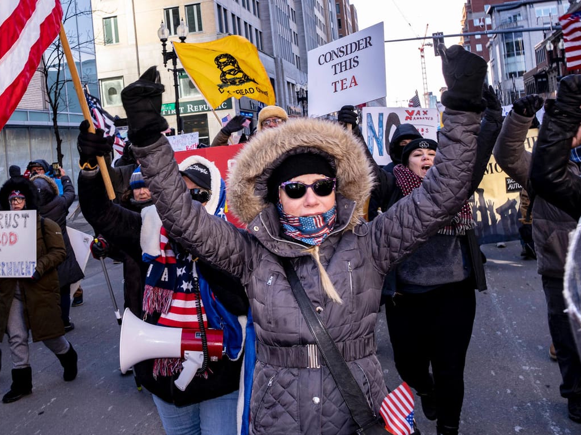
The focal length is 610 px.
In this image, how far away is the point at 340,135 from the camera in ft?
8.66

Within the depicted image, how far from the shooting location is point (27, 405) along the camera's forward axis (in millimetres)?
5506

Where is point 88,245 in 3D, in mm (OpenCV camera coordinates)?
(-2326, 323, 7097)

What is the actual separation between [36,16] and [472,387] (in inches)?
162

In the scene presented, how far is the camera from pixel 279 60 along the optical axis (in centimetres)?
5837

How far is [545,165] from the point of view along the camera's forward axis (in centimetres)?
266

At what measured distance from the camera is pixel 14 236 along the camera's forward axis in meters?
5.71

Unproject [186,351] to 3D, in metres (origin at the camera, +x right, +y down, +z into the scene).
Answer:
(-0.50, 0.65, 2.93)

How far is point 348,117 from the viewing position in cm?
452

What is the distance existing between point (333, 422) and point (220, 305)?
90cm

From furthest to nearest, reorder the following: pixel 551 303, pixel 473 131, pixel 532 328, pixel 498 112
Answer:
pixel 532 328
pixel 551 303
pixel 498 112
pixel 473 131

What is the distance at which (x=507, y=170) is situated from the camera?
12.2ft

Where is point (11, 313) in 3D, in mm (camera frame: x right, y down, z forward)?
(-2600, 895, 5771)

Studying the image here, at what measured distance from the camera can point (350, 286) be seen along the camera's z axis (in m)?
2.42

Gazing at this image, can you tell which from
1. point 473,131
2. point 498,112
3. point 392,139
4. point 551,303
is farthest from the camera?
point 392,139

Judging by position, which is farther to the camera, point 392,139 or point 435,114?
point 435,114

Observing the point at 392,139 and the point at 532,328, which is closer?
the point at 392,139

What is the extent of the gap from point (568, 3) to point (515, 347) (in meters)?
85.4

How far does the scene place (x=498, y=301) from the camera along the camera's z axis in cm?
747

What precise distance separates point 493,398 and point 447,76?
3.17 m

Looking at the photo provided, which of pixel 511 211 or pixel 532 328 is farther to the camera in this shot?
pixel 511 211

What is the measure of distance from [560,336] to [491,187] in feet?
21.1

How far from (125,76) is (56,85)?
30890 millimetres
